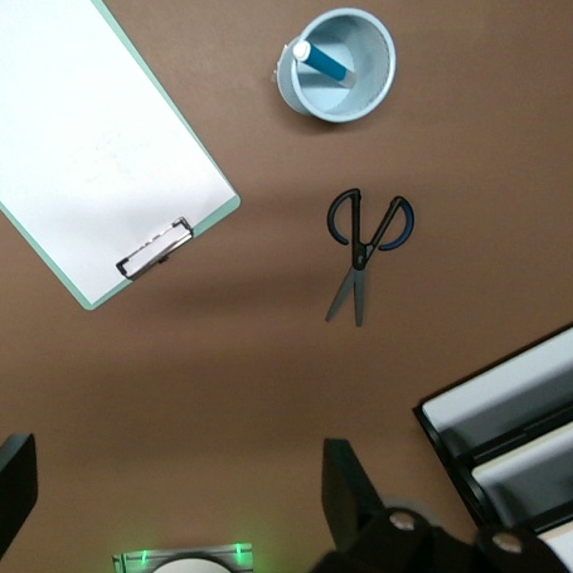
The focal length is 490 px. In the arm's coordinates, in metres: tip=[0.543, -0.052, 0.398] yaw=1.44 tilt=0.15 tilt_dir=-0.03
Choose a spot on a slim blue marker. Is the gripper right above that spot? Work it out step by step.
Slim blue marker: pixel (323, 61)
Where the gripper would land: (197, 232)
Error right in the image ~ 0.113 m
Error up in the image ~ 0.166 m
Image right, in the arm's axes = (cos(yaw), sin(yaw)) = (cos(1.44), sin(1.44)) = (0.130, 0.991)
Image up, in the arm's axes = (-sin(yaw), cos(yaw)) = (-0.991, 0.130)
Move = error right * image right + error up * image up = 0.113 * (0.130, 0.991) + 0.166 * (-0.991, 0.130) = (-0.150, 0.134) m
New position = tip + move = (0.543, -0.052) + (-0.150, 0.134) = (0.393, 0.082) m
Length of the move = sqrt((-0.150)**2 + 0.134**2) = 0.201 m
Lined up (within 0.02 m)? 0.201 >= 0.02, so no
